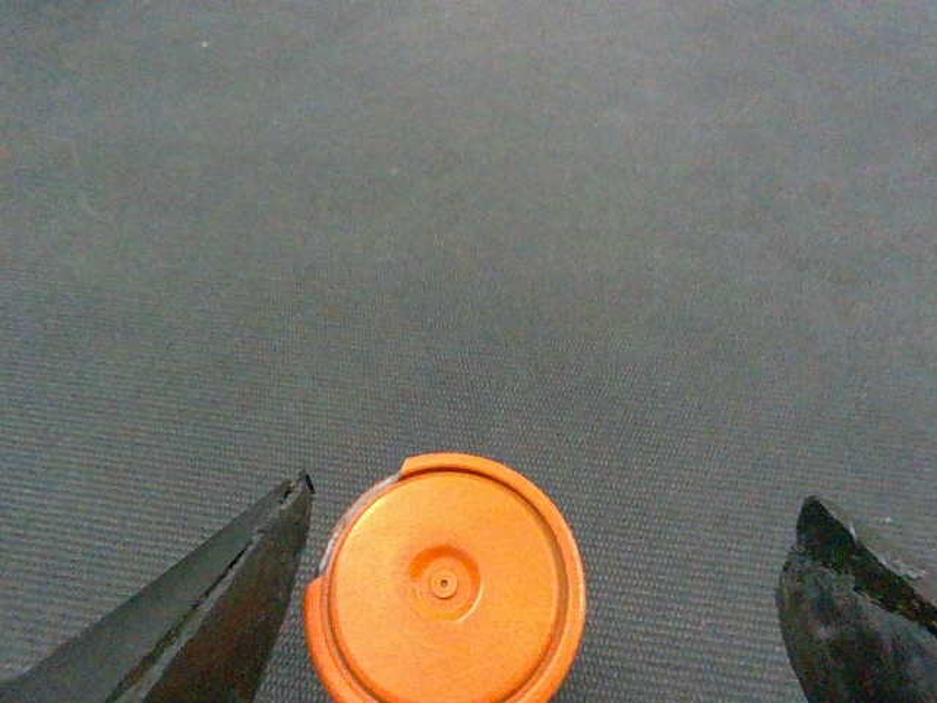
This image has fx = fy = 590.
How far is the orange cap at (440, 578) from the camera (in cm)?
9.6
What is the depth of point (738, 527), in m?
0.180
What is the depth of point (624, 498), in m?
0.185
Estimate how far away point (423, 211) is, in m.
0.267
